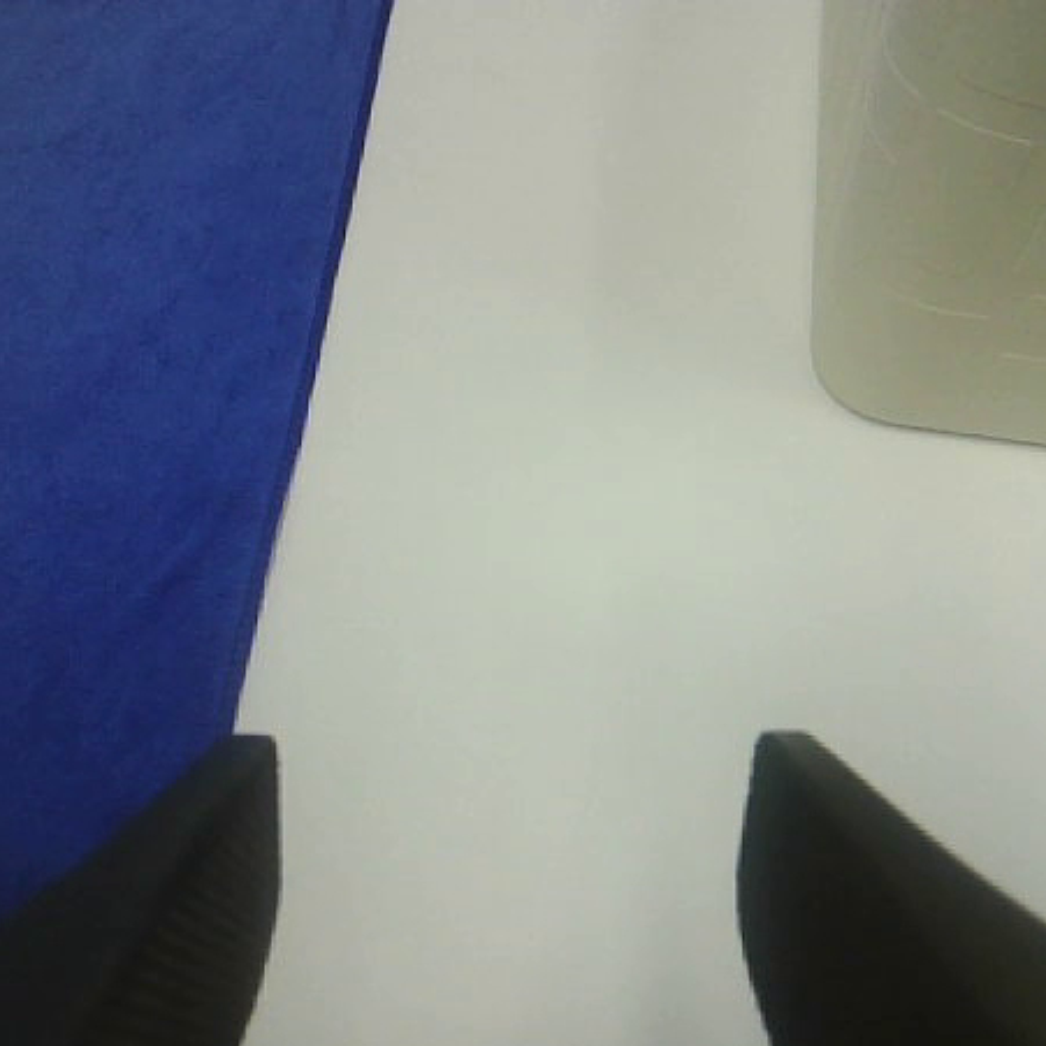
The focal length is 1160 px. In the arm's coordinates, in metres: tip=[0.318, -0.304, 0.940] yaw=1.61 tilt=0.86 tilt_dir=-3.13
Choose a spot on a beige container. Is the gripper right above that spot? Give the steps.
Beige container: pixel (1033, 242)
Going straight down, the gripper lands at: (466, 1015)
Error right in the image ~ 0.157 m
Error up in the image ~ 0.197 m
Image right, in the arm's axes = (cos(yaw), sin(yaw)) = (cos(1.61), sin(1.61)) = (-0.039, 0.999)
Image up, in the arm's axes = (-sin(yaw), cos(yaw)) = (-0.999, -0.039)
Move = error right * image right + error up * image up = 0.157 * (-0.039, 0.999) + 0.197 * (-0.999, -0.039) = (-0.203, 0.149) m
Target = tip + move = (0.318, -0.304) + (-0.203, 0.149) = (0.115, -0.155) m
Length of the move = sqrt((-0.203)**2 + 0.149**2) = 0.252 m
Lined up (within 0.02 m)? 0.252 >= 0.02, so no
